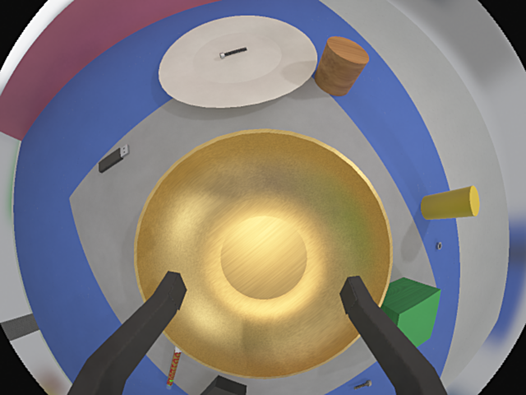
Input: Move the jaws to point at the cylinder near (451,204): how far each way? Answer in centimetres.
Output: To line the gripper up with the cylinder near (451,204), it should move 19.9 cm right and 3.3 cm up.
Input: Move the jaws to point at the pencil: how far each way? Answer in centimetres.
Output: To line the gripper up with the pencil, it should move 10.6 cm left and 14.9 cm down.
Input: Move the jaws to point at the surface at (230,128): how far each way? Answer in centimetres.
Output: To line the gripper up with the surface at (230,128), it should move 3.6 cm left and 7.9 cm up.
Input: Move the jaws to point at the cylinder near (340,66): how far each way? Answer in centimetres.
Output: To line the gripper up with the cylinder near (340,66), it should move 7.5 cm right and 15.0 cm up.
